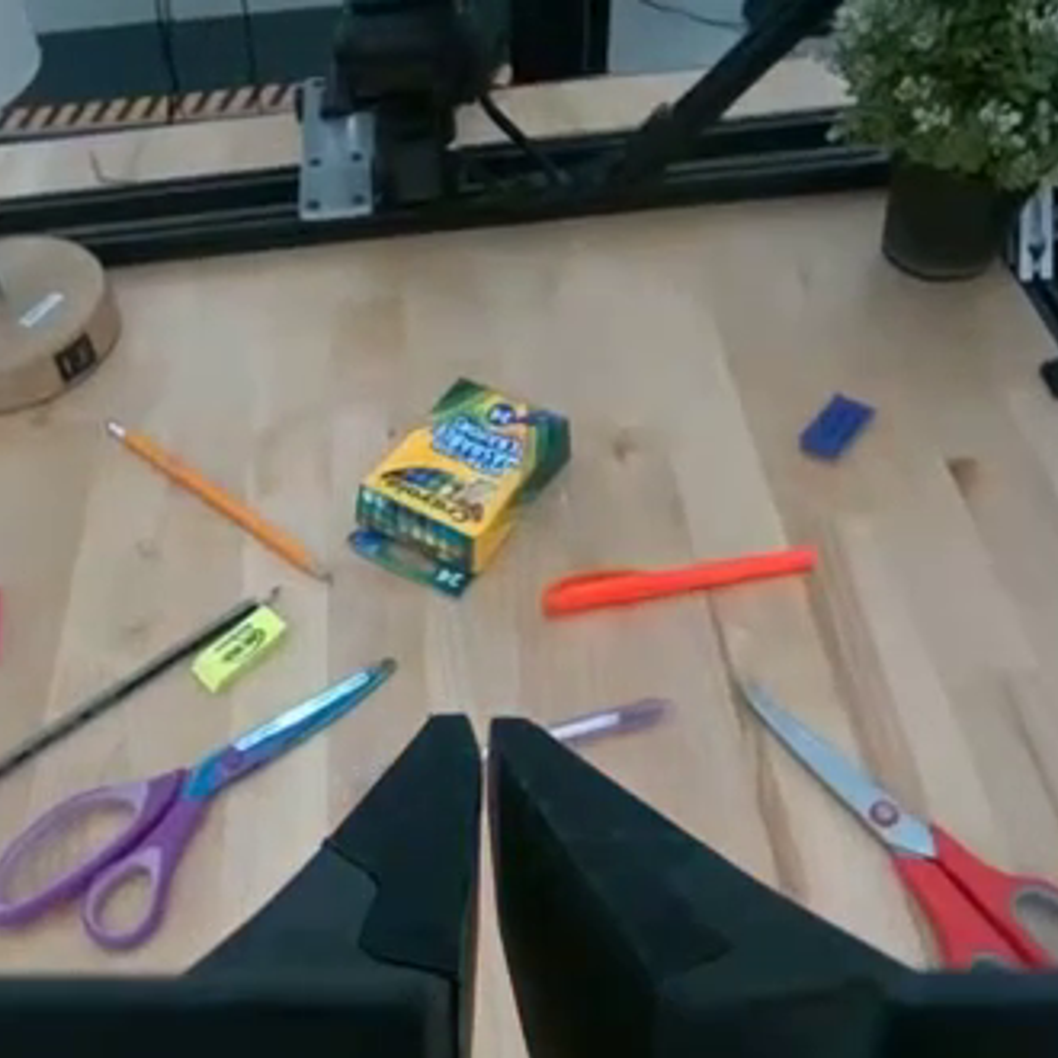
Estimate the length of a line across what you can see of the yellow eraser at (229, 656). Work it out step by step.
Physical size ≈ 4.9 cm
Opposite edges: (202, 683), (273, 613)
Apparent size = √((273 - 202)² + (683 - 613)²) = 100 px
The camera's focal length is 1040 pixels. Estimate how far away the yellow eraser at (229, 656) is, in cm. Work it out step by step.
Distance from the camera = focal length · physical size / apparent size = 1040 · 4.9 / 100 = 51.0 cm
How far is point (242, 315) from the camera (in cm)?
68.1
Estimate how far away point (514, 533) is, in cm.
54.7
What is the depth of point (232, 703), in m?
0.502
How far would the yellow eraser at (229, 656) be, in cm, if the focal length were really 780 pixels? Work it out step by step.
Distance from the camera = focal length · physical size / apparent size = 780 · 4.9 / 100 = 38.2 cm
